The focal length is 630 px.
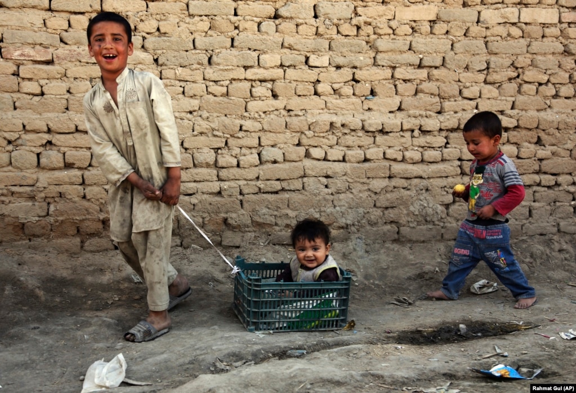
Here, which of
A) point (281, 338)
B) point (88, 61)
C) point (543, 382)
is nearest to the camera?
point (543, 382)

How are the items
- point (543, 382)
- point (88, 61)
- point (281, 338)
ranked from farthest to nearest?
point (88, 61), point (281, 338), point (543, 382)

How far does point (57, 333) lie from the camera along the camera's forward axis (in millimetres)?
3895

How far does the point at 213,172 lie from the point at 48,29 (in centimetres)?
157

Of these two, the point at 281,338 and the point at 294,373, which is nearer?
the point at 294,373

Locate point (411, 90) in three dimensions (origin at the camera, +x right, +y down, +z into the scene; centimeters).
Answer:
(101, -86, 511)

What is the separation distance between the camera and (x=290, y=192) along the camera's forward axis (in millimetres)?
5047

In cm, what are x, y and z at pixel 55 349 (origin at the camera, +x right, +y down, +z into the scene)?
(-137, 90, 369)

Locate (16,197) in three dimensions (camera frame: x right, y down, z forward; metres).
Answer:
(-2.00, 0.01, 4.62)

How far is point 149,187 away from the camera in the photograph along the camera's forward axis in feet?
11.9

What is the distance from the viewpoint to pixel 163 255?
3809mm

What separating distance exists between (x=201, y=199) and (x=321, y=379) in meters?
2.19

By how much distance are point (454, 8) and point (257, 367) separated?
339cm

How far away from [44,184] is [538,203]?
4045 millimetres

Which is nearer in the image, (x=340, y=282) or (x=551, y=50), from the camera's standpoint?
(x=340, y=282)

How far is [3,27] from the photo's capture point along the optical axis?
14.5 feet

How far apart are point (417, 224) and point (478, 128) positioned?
128 centimetres

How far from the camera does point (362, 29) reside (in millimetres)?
4957

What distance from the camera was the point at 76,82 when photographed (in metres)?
4.59

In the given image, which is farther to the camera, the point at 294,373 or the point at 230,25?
the point at 230,25

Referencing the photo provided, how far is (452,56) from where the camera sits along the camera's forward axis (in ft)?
16.8

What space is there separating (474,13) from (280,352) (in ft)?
10.6

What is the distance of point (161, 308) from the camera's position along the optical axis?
3.83 m
